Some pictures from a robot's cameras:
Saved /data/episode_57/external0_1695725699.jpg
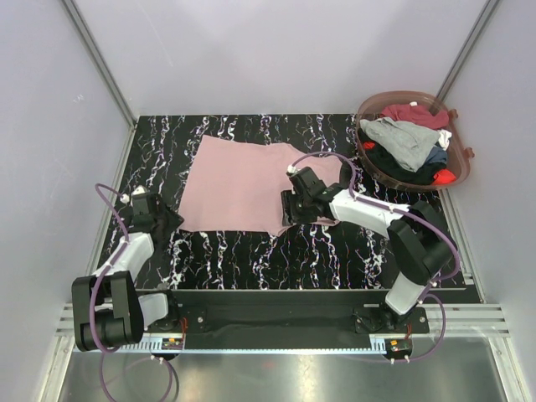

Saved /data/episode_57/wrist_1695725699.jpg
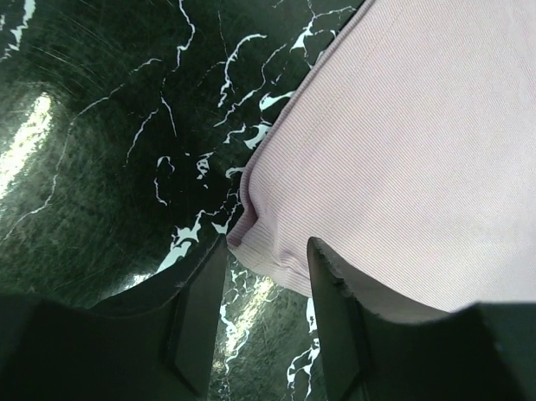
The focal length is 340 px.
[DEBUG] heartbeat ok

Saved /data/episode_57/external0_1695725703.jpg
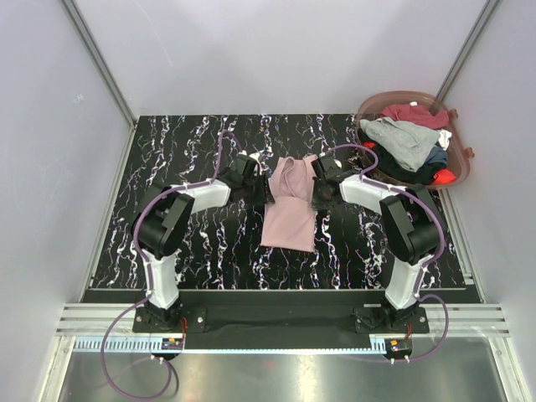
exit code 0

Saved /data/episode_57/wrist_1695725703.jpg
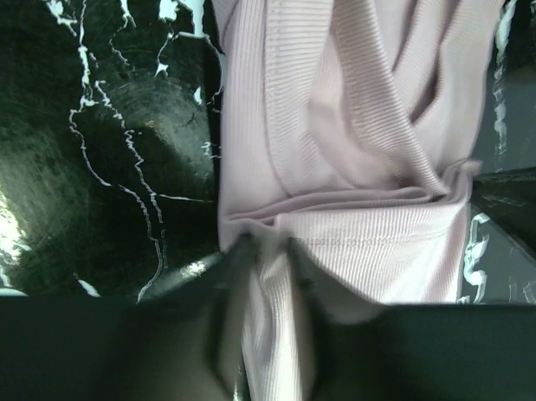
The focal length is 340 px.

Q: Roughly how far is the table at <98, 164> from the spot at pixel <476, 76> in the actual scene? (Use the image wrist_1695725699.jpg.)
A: ~0.233 m
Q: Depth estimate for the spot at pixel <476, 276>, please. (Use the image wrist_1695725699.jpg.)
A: ~0.269 m
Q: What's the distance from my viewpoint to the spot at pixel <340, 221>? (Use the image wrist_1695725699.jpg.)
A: ~0.200 m
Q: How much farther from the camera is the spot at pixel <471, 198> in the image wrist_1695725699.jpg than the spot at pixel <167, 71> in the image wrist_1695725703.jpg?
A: 0.122 m
